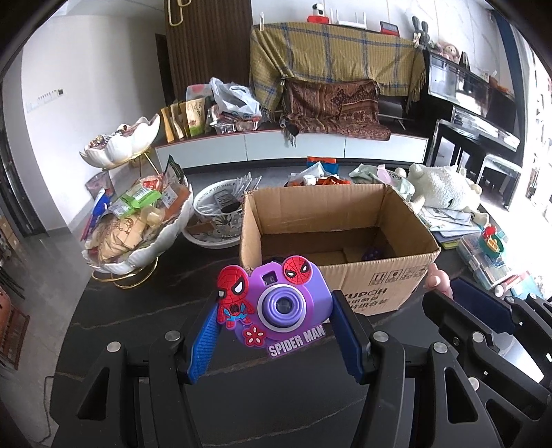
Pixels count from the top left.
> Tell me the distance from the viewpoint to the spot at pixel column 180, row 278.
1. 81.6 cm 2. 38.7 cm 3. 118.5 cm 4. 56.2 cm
2.
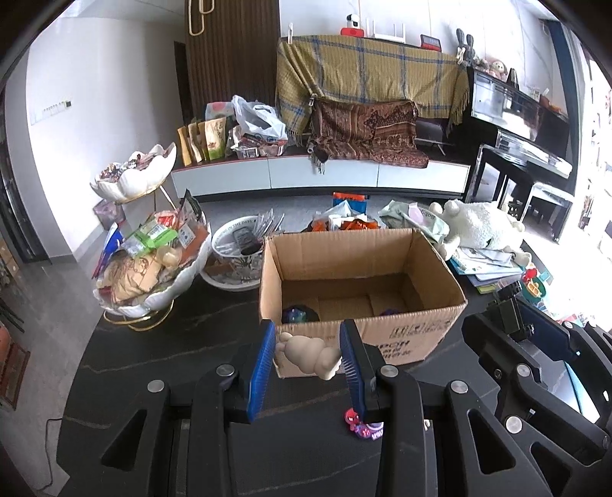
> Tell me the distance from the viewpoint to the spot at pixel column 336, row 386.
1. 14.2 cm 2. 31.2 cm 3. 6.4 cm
2.
